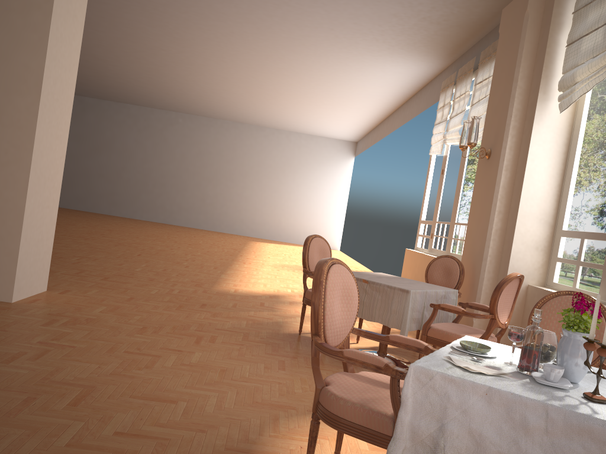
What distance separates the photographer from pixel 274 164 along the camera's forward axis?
747 inches

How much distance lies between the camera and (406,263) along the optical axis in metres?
8.74

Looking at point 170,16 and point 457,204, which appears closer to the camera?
point 457,204

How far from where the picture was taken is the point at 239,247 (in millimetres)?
13445

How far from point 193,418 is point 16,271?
8.41ft

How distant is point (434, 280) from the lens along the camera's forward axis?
5047mm

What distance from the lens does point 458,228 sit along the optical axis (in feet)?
23.1

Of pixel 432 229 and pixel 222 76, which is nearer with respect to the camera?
pixel 432 229

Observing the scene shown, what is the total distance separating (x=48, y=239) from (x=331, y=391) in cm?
377

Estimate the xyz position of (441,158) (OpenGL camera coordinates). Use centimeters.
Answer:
(218, 119, -826)

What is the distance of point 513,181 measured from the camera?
4.75 metres

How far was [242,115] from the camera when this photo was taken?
56.6ft

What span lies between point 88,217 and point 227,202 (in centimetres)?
496

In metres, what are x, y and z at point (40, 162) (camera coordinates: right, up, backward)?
(-2.23, 0.61, -4.46)

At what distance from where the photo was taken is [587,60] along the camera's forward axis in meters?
4.13

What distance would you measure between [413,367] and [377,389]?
52 cm

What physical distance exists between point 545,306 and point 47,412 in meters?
2.48

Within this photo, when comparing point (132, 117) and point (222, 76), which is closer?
point (222, 76)

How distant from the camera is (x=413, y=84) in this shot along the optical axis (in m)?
10.4

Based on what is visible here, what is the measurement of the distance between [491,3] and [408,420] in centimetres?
613

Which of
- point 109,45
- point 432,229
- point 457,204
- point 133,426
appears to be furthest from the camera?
point 109,45

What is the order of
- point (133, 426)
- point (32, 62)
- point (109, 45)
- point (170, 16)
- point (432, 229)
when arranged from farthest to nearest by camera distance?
point (109, 45), point (170, 16), point (432, 229), point (32, 62), point (133, 426)

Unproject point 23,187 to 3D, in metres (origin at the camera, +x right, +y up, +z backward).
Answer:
(-2.29, 0.38, -4.31)
